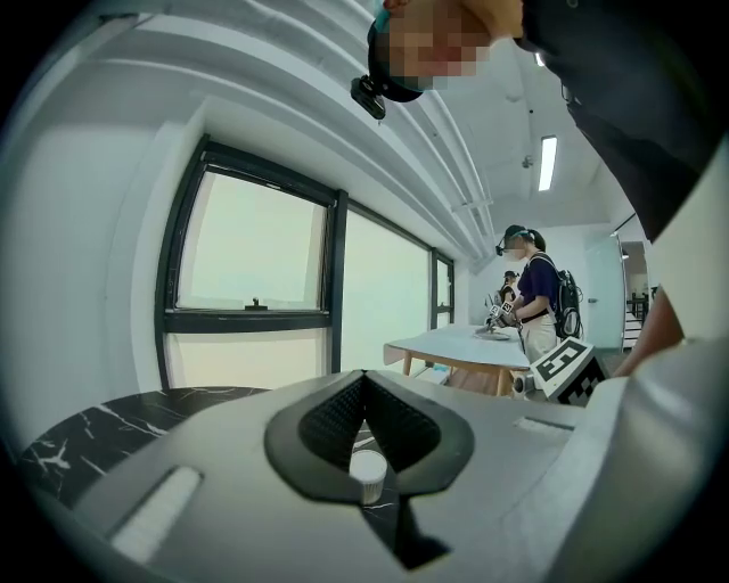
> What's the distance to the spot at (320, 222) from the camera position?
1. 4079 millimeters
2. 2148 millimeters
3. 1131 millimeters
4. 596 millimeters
3
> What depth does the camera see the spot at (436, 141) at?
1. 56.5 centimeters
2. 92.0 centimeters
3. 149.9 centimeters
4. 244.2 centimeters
2
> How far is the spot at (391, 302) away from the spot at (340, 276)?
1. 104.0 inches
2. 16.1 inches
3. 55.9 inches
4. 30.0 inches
4
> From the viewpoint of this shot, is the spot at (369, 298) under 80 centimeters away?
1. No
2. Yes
1
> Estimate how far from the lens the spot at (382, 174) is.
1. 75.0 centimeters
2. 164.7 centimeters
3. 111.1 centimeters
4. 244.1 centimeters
3
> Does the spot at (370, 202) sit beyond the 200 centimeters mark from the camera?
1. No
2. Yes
1
